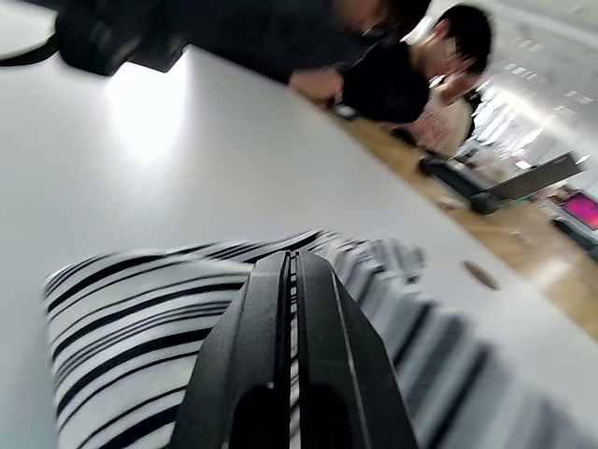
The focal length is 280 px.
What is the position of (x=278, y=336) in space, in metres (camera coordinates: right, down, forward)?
(-0.004, 0.021, 0.062)

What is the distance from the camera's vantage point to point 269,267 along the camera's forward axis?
0.084 meters

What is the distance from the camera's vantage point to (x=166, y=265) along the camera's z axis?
0.469 feet

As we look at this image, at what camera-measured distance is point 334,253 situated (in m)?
0.233

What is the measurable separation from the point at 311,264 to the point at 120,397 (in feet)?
0.274

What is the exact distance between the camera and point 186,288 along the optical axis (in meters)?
0.136

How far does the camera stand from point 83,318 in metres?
0.115

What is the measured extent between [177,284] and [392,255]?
0.208 meters

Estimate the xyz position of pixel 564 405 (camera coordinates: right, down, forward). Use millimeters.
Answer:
(207, 128, 215)

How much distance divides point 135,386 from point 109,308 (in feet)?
0.117

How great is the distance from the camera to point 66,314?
0.116m

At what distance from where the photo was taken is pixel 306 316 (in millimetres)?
64

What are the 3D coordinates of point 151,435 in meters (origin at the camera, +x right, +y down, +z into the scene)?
(-0.049, 0.065, 0.094)

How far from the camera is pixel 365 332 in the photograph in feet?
0.207

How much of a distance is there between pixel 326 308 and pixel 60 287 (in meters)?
0.125

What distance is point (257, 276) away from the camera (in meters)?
0.079

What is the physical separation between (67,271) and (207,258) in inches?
2.46
